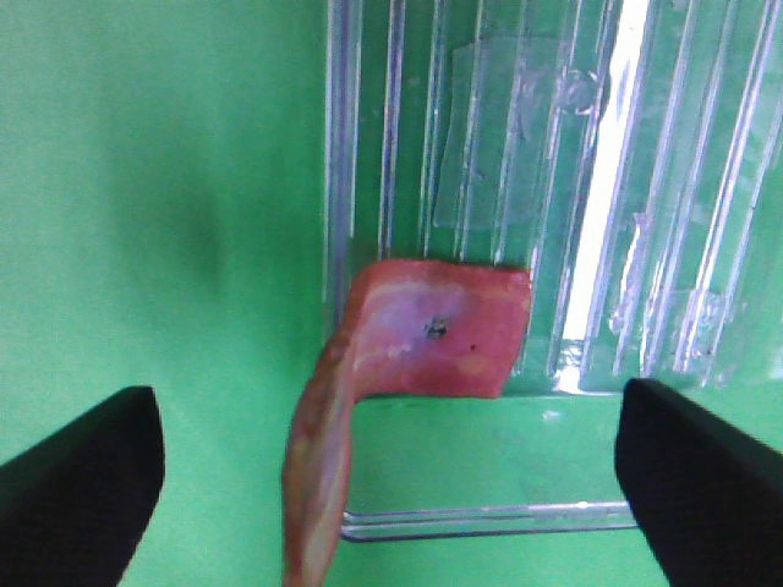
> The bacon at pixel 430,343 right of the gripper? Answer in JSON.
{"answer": true}
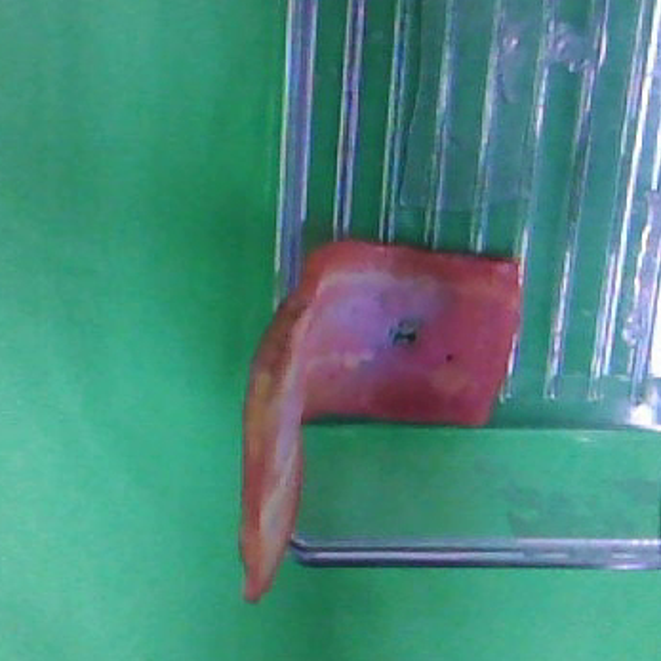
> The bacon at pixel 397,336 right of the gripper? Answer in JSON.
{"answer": true}
